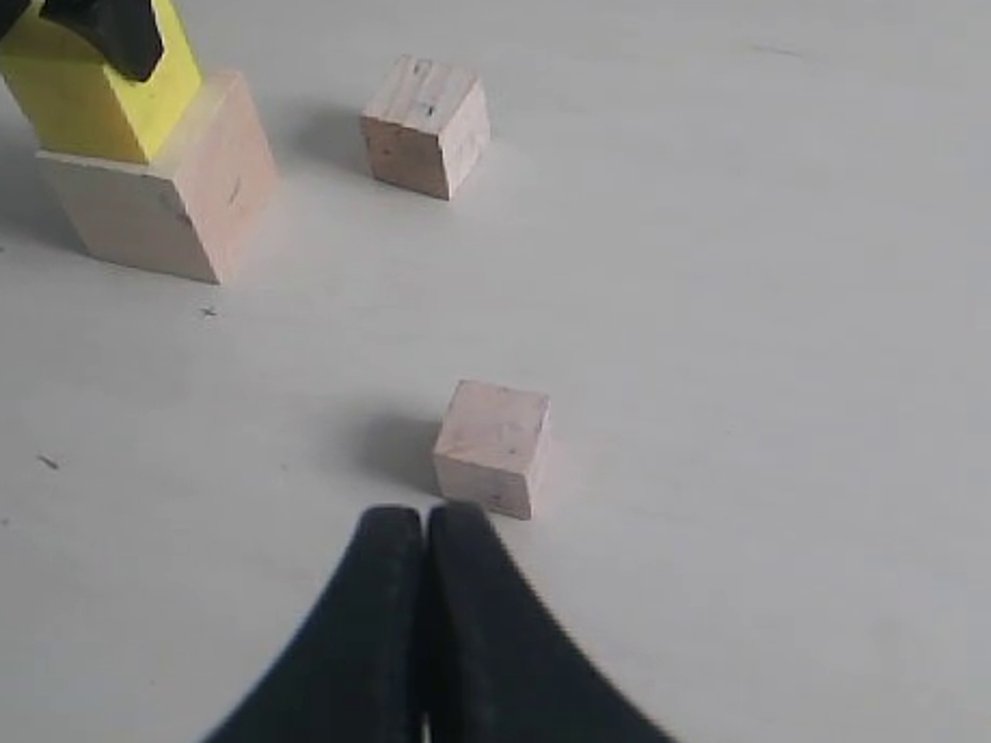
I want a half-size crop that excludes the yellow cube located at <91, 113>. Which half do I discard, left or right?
left
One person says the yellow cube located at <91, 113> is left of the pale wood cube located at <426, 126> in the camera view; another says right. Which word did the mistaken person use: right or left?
right
